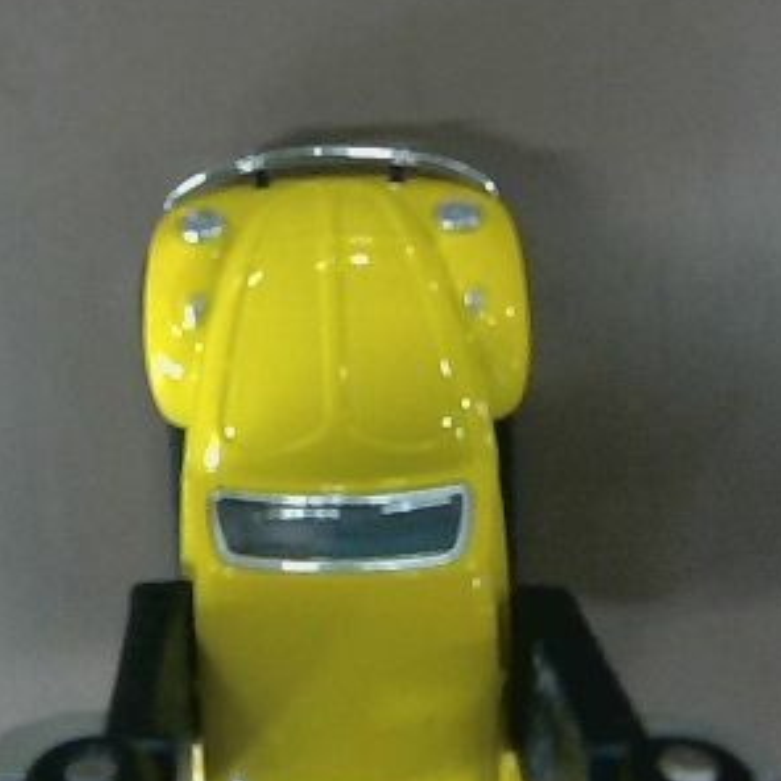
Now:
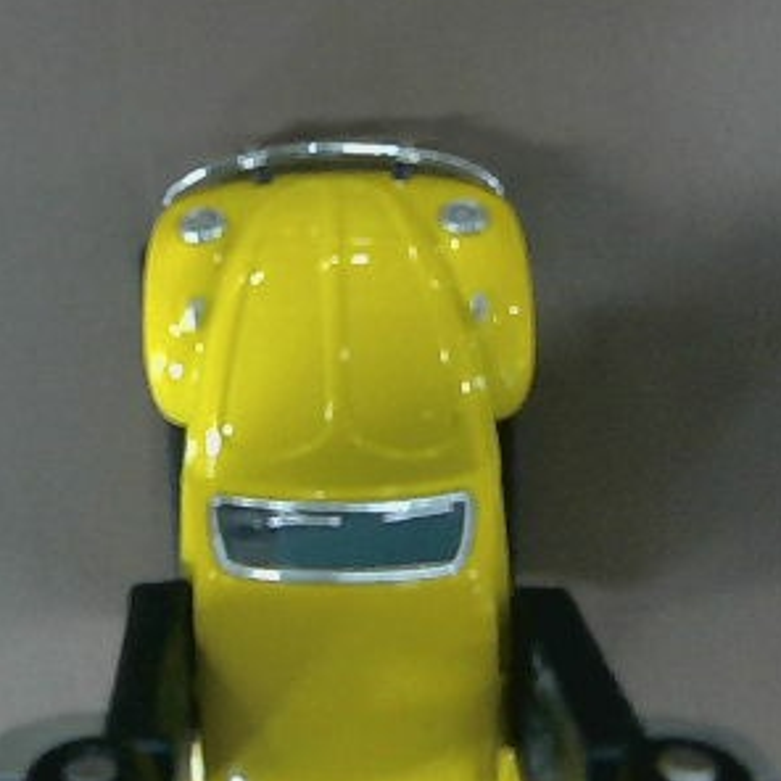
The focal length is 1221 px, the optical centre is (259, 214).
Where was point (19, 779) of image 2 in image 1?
on the gripper
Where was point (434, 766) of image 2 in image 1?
moved
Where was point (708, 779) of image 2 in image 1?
on the gripper
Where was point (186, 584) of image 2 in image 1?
on the gripper
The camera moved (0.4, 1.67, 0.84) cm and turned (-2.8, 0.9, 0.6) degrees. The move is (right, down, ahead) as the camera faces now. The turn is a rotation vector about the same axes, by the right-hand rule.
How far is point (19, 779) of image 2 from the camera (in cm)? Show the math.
In image 1: it moves with the camera, so can't triangulate
Depth ≈ 11.3 cm
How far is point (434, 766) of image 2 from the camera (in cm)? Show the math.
In image 1: it moved, so can't triangulate
Depth ≈ 13.9 cm
